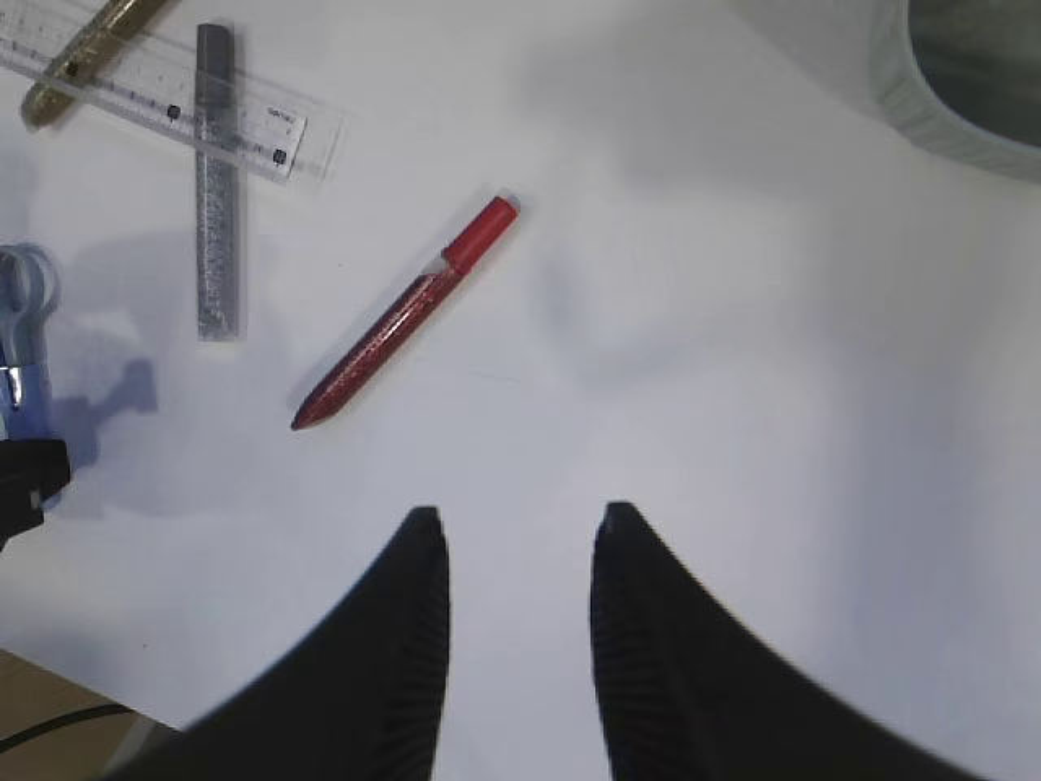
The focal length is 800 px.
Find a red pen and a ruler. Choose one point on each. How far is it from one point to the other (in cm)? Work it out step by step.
Red pen: pixel (399, 318), depth ≈ 32.5 cm
Ruler: pixel (165, 98), depth ≈ 34.4 cm
Offset across the image ≈ 13.9 cm
Depth offset = 34.4 − 32.5 = 1.9 cm
Straight-line distance = √(offset across the image² + depth offset²) = √(13.9² + 1.9²) = 14.0 cm
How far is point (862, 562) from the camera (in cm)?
30.8
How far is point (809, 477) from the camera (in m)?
0.31
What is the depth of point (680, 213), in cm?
30.9
